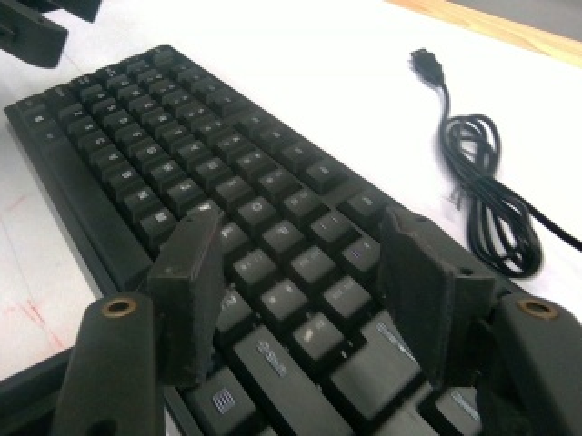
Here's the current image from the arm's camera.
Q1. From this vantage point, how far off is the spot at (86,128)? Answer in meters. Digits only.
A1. 0.225

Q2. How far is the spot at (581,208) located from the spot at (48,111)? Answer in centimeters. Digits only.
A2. 31.1

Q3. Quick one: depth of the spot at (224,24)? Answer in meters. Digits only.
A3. 0.370

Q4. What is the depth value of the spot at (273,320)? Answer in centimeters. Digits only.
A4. 14.4

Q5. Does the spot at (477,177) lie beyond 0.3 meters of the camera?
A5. no

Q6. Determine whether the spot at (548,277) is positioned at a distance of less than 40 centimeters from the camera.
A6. yes

